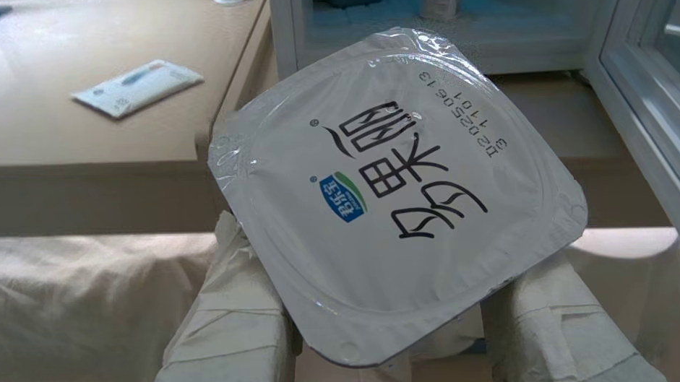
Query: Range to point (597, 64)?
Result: Maybe 487 mm.
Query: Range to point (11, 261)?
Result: Maybe 776 mm.
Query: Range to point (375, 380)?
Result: Maybe 766 mm.
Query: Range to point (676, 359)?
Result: Maybe 798 mm.
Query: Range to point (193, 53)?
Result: Maybe 639 mm.
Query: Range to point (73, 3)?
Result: Maybe 847 mm.
